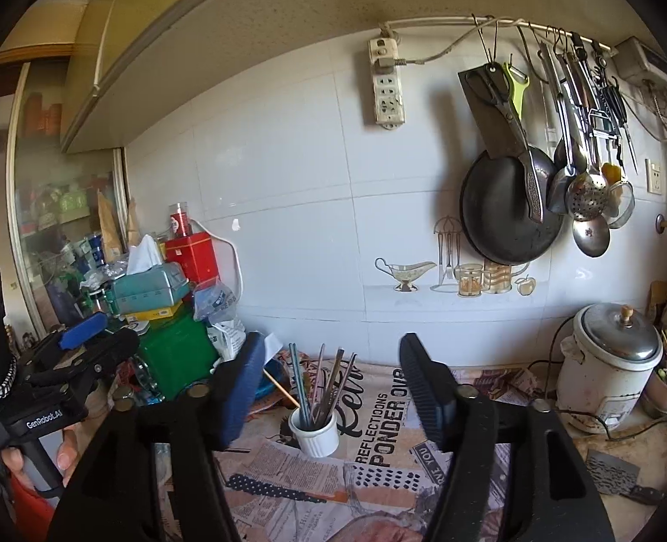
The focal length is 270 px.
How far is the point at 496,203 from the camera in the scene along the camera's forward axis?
0.391m

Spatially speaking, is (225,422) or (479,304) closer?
(225,422)

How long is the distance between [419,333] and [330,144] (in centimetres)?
47.6

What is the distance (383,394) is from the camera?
61.4 centimetres

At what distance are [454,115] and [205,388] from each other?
569 mm

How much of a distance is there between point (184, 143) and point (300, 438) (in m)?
0.836

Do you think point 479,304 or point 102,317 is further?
point 479,304

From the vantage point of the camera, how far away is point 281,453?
465 millimetres

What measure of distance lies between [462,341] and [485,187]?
1.194ft

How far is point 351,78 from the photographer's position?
0.462m

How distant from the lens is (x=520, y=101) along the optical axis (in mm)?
309

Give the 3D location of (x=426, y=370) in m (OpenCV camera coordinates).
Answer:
(0.034, 0.036, 0.088)

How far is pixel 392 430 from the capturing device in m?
0.497

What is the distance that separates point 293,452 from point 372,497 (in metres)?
0.200

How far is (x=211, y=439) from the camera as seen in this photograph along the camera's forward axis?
61 mm

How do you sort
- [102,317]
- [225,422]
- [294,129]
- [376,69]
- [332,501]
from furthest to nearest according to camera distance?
1. [294,129]
2. [376,69]
3. [332,501]
4. [102,317]
5. [225,422]

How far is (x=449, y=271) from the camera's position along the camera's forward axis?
1.758 ft

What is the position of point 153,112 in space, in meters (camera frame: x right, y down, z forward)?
(-0.551, -0.488, 0.572)

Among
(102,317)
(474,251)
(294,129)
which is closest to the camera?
(102,317)

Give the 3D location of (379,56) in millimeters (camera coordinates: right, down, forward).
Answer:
(91, -418, 392)

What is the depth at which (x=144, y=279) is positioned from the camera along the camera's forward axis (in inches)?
22.52

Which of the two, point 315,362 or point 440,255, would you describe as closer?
point 440,255

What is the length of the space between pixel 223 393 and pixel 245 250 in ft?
2.145
